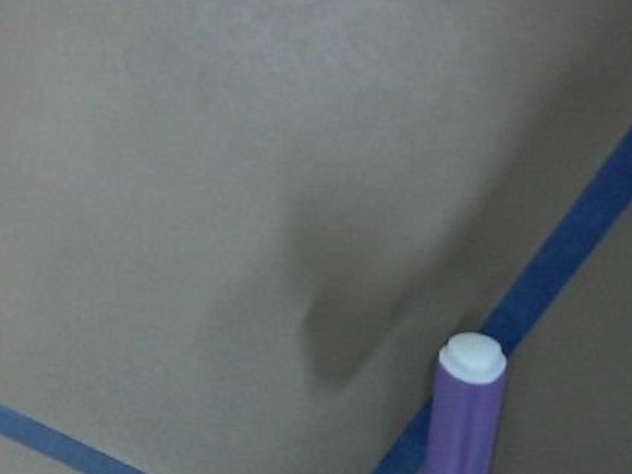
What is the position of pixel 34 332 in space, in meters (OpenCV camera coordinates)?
(-0.072, 0.025, 0.193)

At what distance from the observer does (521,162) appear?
0.150m

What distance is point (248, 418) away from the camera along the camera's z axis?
0.193m

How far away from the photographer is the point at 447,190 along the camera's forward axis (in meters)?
0.155

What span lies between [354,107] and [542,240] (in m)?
0.051

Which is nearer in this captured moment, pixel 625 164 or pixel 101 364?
pixel 625 164

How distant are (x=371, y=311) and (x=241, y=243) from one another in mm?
35

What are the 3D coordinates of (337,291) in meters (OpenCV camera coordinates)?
(0.005, 0.013, 0.172)

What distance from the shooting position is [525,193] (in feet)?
0.501

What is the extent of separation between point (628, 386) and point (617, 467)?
0.084 feet

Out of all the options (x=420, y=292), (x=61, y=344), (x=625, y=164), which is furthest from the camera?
(x=61, y=344)

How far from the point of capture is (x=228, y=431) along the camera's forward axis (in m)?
0.196

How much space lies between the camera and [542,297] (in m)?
0.162

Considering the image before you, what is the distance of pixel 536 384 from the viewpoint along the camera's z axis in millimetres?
171

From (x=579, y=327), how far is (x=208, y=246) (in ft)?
0.293

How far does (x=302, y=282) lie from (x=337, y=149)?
0.114 feet

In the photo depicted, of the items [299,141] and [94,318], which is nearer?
[299,141]

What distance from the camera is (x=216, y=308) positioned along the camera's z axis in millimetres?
180

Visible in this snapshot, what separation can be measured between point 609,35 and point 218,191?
0.090m

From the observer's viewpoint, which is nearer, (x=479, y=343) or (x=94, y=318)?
(x=479, y=343)

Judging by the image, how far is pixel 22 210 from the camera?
178 mm

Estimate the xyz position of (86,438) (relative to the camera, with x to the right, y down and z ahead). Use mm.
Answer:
(-64, 56, 207)

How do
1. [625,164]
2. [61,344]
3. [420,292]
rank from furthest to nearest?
[61,344], [420,292], [625,164]
